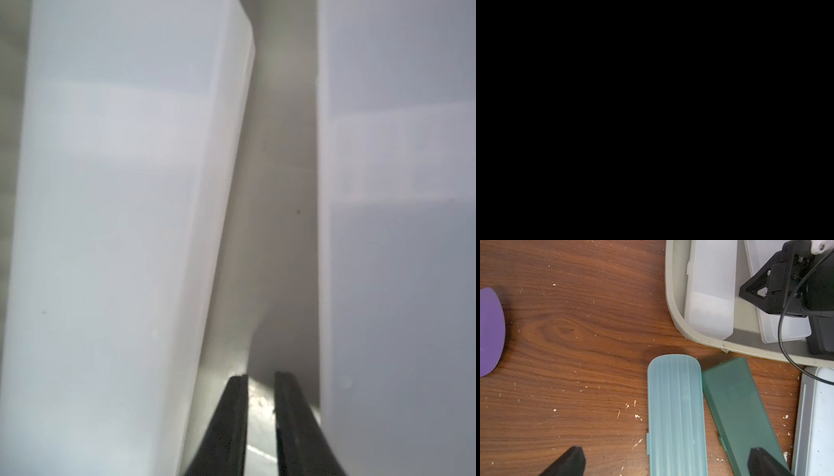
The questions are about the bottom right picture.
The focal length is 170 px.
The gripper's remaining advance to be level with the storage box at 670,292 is 15cm.
